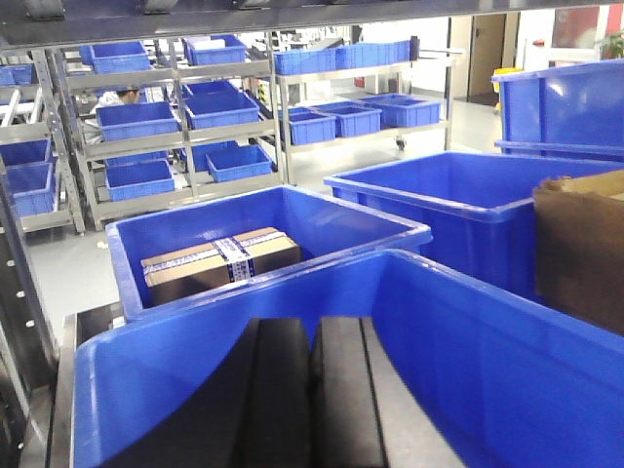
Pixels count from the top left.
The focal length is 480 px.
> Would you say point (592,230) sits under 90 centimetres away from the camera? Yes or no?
Yes.
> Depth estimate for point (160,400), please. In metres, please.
Approximately 0.445 metres.
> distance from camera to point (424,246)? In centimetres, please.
Approximately 73.3 centimetres.
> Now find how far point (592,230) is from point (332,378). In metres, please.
Approximately 0.561 metres.
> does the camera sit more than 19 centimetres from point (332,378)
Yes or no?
No.
